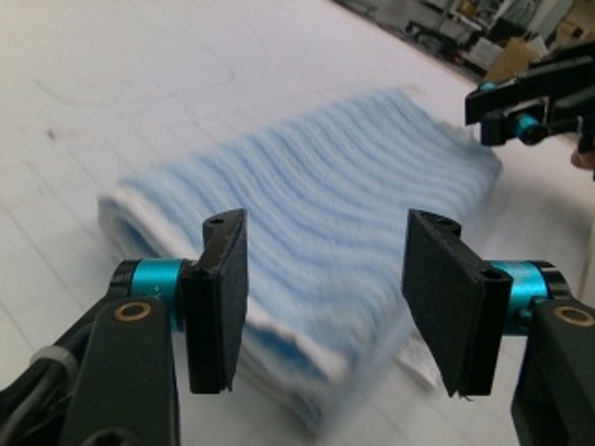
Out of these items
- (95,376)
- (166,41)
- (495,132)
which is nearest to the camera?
(95,376)

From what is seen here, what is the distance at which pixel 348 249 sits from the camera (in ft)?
0.662

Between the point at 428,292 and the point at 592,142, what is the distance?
28.5 centimetres

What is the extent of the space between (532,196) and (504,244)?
10.0cm

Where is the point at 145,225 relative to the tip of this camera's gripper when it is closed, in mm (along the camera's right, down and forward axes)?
(-65, -6, 40)

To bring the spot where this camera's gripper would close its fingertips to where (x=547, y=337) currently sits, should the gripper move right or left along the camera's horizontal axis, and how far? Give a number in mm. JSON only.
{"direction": "right", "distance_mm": 33}

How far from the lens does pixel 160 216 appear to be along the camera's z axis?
16.3cm

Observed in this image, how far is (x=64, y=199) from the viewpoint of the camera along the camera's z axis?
0.176m

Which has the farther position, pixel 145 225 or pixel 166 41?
pixel 166 41

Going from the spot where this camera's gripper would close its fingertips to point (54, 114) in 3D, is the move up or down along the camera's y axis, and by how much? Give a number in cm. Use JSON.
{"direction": "up", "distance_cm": 6.7}

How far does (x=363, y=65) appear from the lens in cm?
44.3

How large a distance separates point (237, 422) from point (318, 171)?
149 mm

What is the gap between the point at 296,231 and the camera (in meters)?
0.200

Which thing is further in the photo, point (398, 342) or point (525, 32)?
point (525, 32)

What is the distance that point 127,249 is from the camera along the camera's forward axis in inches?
6.39

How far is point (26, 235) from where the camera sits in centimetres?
15.8

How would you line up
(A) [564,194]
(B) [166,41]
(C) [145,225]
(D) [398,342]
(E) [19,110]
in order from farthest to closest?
(A) [564,194] > (B) [166,41] > (E) [19,110] > (D) [398,342] > (C) [145,225]

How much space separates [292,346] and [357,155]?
16.0 cm

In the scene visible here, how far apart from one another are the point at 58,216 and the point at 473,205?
0.829ft

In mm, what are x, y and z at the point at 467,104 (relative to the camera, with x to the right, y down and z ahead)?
(123, -86, 294)

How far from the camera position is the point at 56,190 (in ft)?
0.587

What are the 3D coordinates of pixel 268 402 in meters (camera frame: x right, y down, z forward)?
(-0.010, 0.064, 0.143)

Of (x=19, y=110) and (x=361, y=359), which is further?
(x=19, y=110)

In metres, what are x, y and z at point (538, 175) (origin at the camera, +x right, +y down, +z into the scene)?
(0.225, -0.044, 0.381)

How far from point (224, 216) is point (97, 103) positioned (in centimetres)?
18.4

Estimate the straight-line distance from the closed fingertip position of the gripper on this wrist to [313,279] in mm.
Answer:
69

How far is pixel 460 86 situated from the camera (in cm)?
51.5
